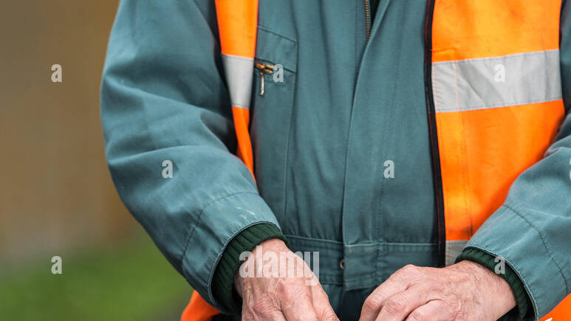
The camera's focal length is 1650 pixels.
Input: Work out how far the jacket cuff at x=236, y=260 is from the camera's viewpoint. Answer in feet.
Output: It's roughly 6.7 ft from the lens.
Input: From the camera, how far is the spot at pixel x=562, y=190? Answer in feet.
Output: The depth is 6.6 ft.
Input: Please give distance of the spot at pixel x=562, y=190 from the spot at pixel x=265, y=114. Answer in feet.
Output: Estimated: 1.5 ft.
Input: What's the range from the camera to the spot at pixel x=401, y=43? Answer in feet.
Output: Roughly 7.1 ft from the viewpoint.
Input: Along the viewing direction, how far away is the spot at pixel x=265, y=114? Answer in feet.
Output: About 7.4 ft from the camera.
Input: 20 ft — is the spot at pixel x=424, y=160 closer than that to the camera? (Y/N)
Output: Y
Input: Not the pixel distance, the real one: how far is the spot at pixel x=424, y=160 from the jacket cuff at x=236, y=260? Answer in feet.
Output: approx 1.0 ft
